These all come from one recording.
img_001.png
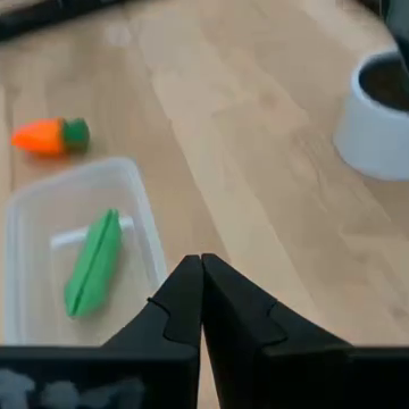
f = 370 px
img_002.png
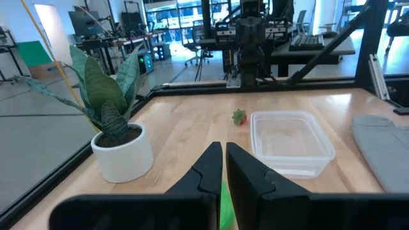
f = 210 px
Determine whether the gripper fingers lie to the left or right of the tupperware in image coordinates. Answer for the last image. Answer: left
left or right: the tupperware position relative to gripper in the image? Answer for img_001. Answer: left
